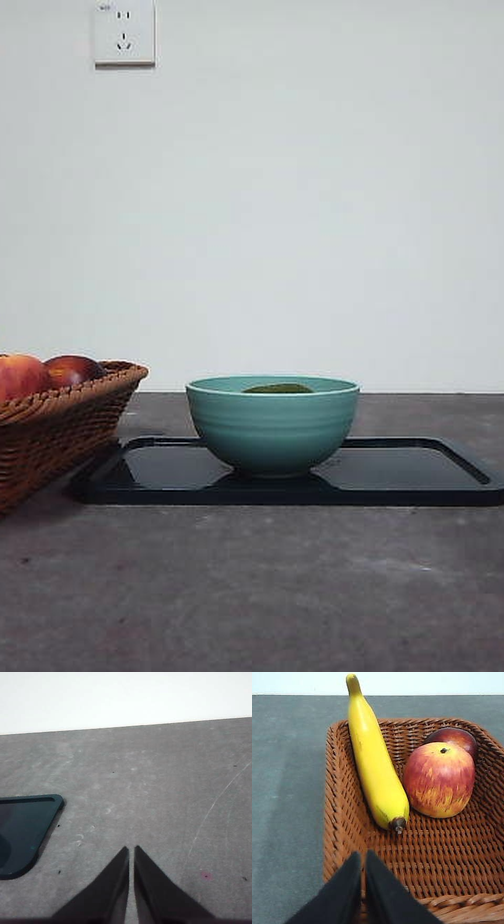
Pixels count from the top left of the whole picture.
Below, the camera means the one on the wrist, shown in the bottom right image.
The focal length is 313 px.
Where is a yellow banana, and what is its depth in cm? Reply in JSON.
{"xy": [375, 764], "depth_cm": 32.8}
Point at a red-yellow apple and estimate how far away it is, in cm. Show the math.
Pixel: (439, 780)
Edges: (438, 742), (438, 817)
Size in pixels = 817 − 742 = 75 px
True size ≈ 7.5 cm
Depth = focal length × true size ÷ size in pixels = 313 × 7.5 ÷ 75 = 31.3 cm
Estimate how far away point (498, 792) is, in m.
0.321
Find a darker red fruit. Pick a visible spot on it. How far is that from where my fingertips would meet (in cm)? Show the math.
Where the fingertips would meet: pixel (365, 860), depth ≈ 12.3 cm
Darker red fruit: pixel (455, 738), depth ≈ 35.3 cm
Forward = object depth − fingertip depth = 35.3 − 12.3 = 23.0 cm
Right of the fingertips ≈ 10.2 cm
Down from the fingertips ≈ -8.2 cm
Distance = √(forward² + right² + down²) = √(23.0² + 10.2² + (-8.2)²) = 26.5 cm
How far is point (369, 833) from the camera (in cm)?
30.0
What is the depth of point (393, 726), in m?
0.422
